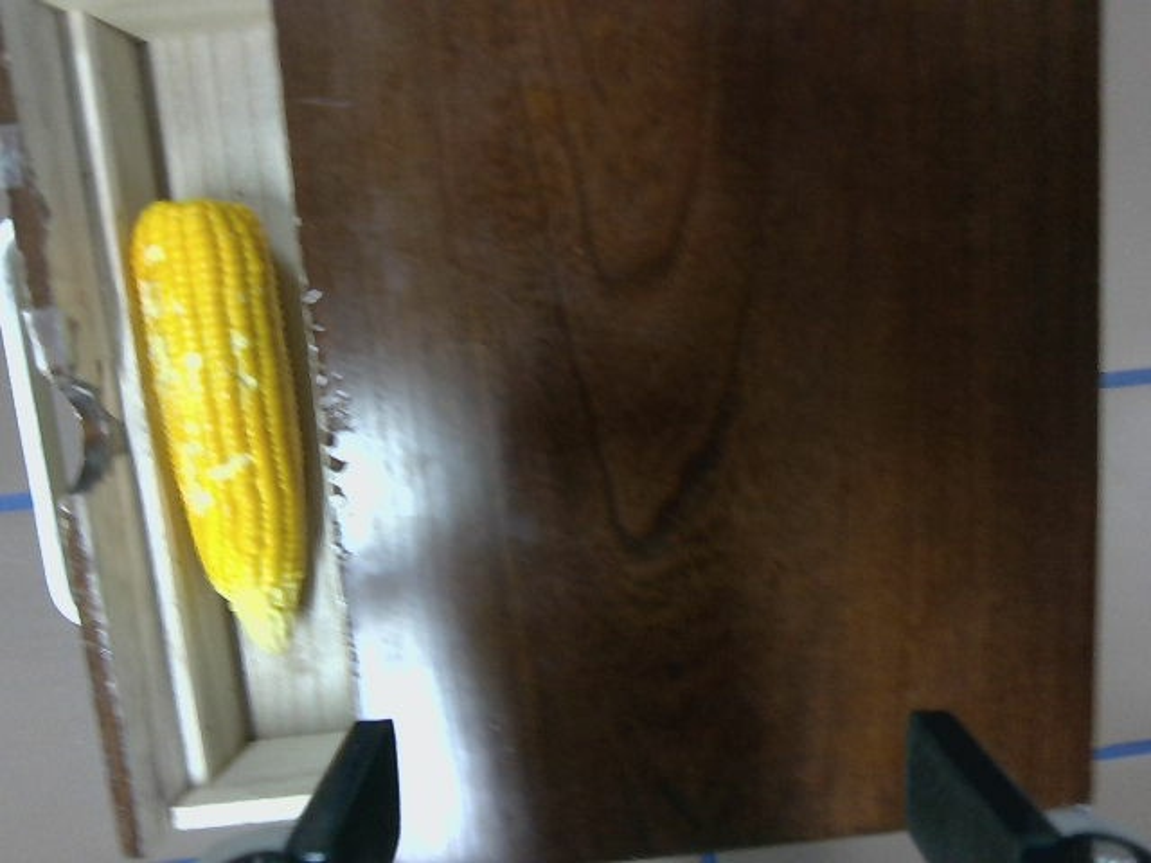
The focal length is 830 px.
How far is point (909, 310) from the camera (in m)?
0.27
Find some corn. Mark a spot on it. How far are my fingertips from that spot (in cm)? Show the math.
Where the fingertips would meet: at (645, 733), depth ≈ 16.0 cm
Corn: at (205, 304), depth ≈ 30.2 cm
Ahead = object depth − fingertip depth = 30.2 − 16.0 = 14.2 cm
Right of the fingertips ≈ -14.8 cm
Down from the fingertips ≈ -10.5 cm
Straight-line distance = √(ahead² + right² + down²) = √(14.2² + (-14.8)² + (-10.5)²) = 23.0 cm
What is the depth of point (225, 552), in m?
0.32
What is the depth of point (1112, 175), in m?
0.49
